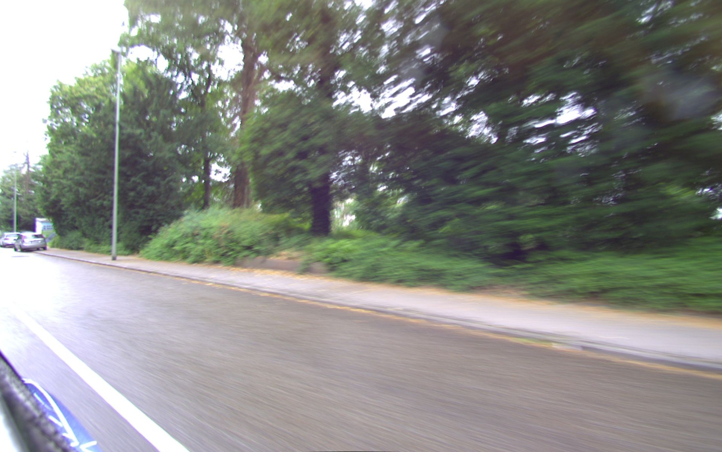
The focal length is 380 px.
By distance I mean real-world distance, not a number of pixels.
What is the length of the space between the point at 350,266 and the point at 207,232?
817cm

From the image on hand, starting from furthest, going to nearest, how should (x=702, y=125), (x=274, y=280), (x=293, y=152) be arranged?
(x=293, y=152) → (x=274, y=280) → (x=702, y=125)

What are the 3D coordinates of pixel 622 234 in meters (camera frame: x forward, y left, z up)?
(6.94, -4.93, -0.17)

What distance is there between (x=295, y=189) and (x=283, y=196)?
69 centimetres

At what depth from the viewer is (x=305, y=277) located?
11.3 m

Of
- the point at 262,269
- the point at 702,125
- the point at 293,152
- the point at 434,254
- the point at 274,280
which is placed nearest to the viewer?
the point at 702,125

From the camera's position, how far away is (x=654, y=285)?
6041 millimetres

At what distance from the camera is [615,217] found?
6.62 m

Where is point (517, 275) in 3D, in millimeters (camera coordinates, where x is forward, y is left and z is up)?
(7800, -3369, -1030)

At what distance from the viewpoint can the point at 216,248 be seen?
1513cm

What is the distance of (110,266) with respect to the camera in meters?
16.9

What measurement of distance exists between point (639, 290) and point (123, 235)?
2422cm

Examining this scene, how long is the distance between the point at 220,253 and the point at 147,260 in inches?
269

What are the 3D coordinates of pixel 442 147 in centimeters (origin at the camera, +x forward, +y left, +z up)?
(832, -193, 165)

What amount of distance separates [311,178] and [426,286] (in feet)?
16.1

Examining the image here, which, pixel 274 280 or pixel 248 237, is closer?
pixel 274 280

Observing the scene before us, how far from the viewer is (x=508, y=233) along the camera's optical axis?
7546mm

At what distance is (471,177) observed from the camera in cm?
811

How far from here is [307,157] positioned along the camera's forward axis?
13541mm

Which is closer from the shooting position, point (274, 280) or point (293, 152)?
point (274, 280)

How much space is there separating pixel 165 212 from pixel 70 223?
16.3m

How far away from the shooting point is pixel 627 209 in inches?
255

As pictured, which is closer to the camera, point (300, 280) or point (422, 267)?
point (422, 267)
